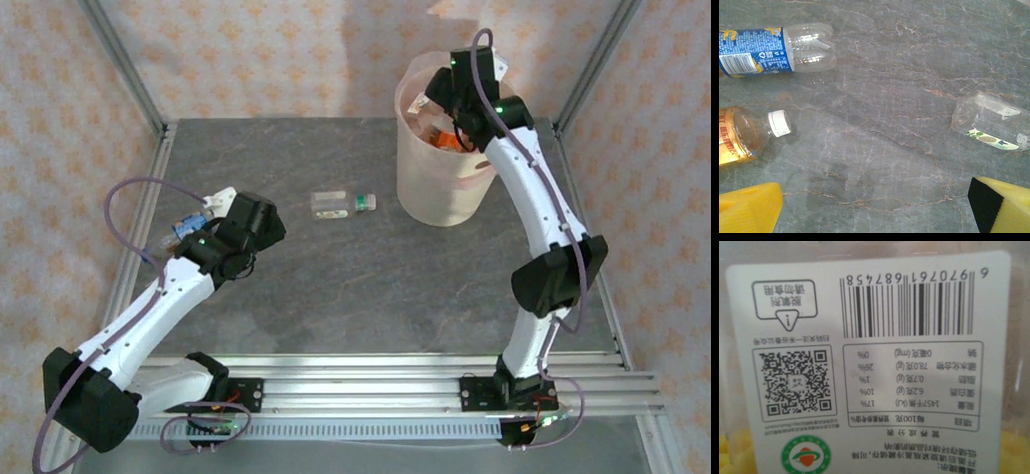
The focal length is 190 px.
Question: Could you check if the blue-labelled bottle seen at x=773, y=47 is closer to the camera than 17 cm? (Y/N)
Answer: N

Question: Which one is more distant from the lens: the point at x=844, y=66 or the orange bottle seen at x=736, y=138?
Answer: the point at x=844, y=66

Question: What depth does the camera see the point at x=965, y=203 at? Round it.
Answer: 28 cm

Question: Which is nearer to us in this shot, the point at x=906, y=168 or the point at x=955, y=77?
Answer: the point at x=906, y=168

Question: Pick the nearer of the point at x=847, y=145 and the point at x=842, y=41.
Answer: the point at x=847, y=145

